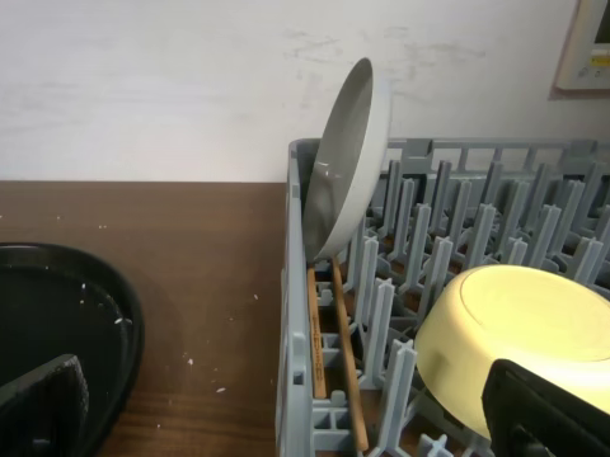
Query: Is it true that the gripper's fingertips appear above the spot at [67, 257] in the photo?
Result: No.
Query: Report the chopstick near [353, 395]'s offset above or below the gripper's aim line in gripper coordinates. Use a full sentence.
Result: The up/down move of the end effector in its own frame that lines it up with the chopstick near [353, 395] is 13.4 cm down.
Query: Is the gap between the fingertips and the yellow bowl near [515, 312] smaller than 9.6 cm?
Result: No
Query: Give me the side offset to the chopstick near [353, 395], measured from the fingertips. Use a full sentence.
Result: In the left-right direction, the chopstick near [353, 395] is displaced from the claw by 4.7 cm to the right.
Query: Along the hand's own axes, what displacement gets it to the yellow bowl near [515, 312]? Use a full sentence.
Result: The hand-frame displacement from the fingertips to the yellow bowl near [515, 312] is 12.7 cm to the right, 6.3 cm down and 11.1 cm forward.
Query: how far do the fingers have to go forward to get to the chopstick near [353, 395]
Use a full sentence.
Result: Counting only the direction the gripper points, the chopstick near [353, 395] is ahead of the jaw tips by 12.1 cm.
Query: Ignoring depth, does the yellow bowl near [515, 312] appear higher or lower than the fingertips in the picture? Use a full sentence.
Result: In the picture, the yellow bowl near [515, 312] appears higher than the fingertips.
